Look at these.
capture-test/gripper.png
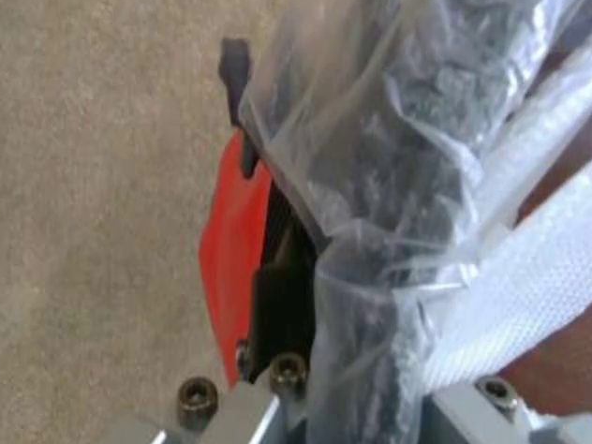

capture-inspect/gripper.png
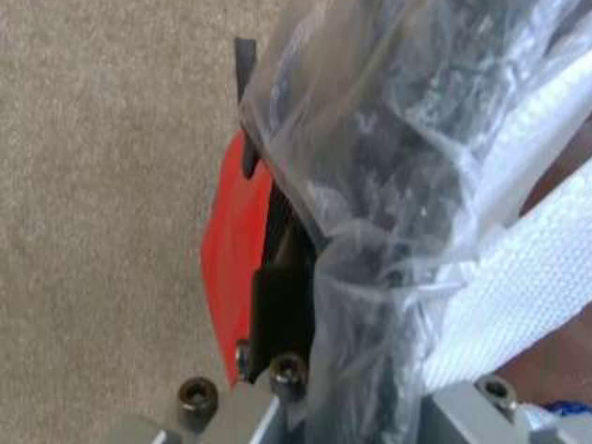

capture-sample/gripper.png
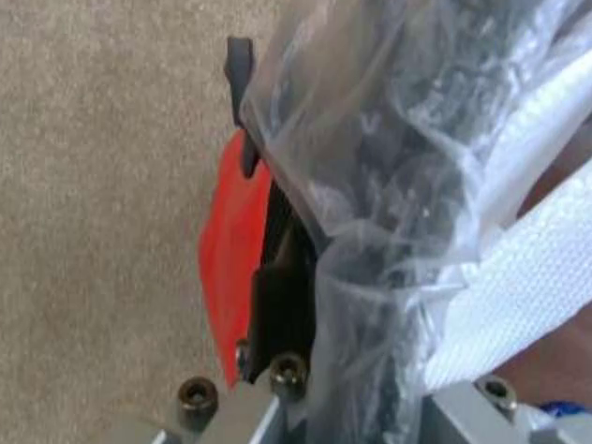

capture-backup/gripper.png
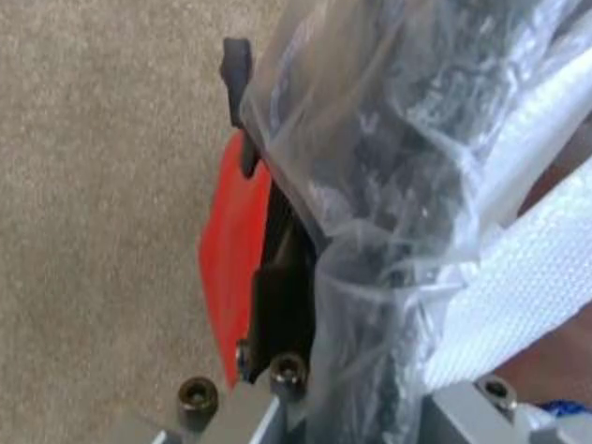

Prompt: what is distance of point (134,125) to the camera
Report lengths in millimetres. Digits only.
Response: 404

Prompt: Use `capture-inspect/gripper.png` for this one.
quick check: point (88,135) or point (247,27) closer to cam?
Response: point (88,135)

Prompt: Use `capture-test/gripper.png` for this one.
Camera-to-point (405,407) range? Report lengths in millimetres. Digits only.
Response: 83

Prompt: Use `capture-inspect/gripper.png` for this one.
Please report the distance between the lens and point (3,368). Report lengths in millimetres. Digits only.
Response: 354

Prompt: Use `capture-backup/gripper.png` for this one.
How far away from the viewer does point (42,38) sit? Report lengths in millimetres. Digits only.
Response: 388

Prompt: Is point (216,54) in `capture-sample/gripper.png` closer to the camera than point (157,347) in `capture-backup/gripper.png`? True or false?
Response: false

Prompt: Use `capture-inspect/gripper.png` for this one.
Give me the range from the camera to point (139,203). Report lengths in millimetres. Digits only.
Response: 413

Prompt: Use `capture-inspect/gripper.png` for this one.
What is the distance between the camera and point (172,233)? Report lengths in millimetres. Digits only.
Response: 419

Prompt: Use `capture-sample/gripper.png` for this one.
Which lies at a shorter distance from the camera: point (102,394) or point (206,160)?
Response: point (102,394)

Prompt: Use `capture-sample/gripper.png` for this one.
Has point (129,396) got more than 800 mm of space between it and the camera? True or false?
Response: false

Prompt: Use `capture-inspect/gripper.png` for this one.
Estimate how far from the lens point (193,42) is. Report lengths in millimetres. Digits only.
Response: 456

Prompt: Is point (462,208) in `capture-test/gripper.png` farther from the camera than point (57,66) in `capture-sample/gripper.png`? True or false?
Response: false

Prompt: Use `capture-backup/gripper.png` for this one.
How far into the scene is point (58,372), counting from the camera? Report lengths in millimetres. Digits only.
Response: 349

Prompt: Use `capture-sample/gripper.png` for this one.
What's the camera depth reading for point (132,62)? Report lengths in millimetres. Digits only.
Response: 412

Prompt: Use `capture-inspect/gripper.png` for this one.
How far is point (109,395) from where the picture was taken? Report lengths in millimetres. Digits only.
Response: 378

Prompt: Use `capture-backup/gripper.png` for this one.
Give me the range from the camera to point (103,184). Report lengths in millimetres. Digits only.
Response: 386

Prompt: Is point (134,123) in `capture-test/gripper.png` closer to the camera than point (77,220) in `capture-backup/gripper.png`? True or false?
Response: false

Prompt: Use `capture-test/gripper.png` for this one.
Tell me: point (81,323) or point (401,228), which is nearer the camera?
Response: point (401,228)

